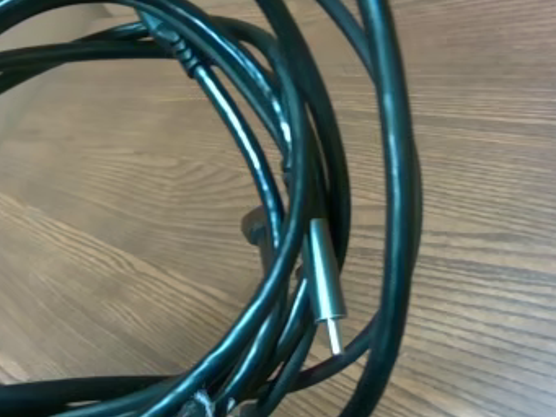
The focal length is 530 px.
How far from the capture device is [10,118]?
91.3 cm

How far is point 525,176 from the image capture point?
1.302ft

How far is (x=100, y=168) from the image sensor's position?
0.684 m

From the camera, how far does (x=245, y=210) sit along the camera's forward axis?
1.672ft

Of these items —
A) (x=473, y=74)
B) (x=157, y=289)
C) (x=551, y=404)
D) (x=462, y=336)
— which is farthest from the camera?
(x=157, y=289)

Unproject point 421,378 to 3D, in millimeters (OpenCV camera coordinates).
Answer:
(93, 111, 348)

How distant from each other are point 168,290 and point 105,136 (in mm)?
318

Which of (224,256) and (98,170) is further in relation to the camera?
(98,170)

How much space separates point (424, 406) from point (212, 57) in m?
0.279

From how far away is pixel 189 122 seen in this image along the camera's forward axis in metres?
0.640

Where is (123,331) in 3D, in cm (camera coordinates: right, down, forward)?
(-15.1, 12.0, 49.8)

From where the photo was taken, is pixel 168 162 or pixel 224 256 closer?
pixel 224 256

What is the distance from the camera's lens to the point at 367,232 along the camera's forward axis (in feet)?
1.420

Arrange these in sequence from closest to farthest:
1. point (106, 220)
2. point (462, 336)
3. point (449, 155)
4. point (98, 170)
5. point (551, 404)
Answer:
point (551, 404), point (462, 336), point (449, 155), point (106, 220), point (98, 170)

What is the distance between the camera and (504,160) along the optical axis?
16.21 inches

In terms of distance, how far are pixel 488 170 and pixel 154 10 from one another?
0.333 meters

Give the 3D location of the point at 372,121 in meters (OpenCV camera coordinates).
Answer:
(0.085, -0.079, 0.500)

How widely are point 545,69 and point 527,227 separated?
0.147 m

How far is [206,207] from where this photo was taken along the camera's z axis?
0.540m

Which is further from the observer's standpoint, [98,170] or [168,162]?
[98,170]

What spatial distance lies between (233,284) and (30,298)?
11.40 inches

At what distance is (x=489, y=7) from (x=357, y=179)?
8.16 inches

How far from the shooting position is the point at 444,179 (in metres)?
0.427
